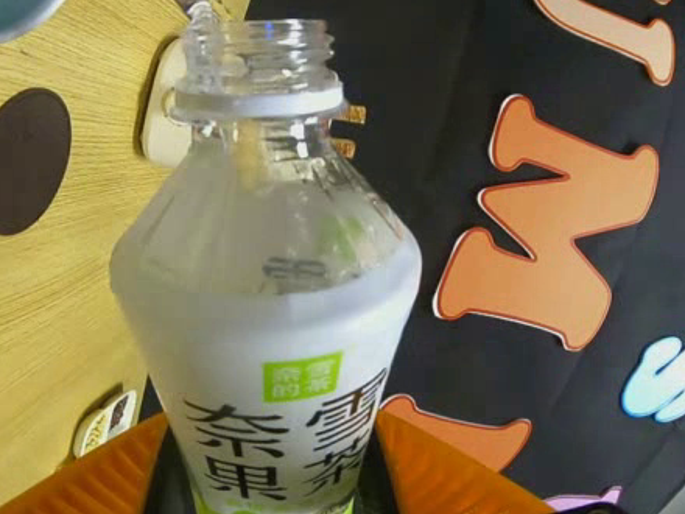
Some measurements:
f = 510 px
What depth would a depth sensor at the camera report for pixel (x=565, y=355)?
Depth: 747 millimeters.

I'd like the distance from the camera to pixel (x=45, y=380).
Somewhere near 344 millimeters.

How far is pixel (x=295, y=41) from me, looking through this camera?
Estimated at 76 millimeters.

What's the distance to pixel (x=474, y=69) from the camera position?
I'd say 655 millimeters.

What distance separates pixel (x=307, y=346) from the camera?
77 millimeters, roughly.

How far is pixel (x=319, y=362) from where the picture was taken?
Pixel (x=319, y=362) sits about 81 millimeters away.

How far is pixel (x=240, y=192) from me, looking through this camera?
The camera is 81 millimeters from pixel (x=240, y=192).

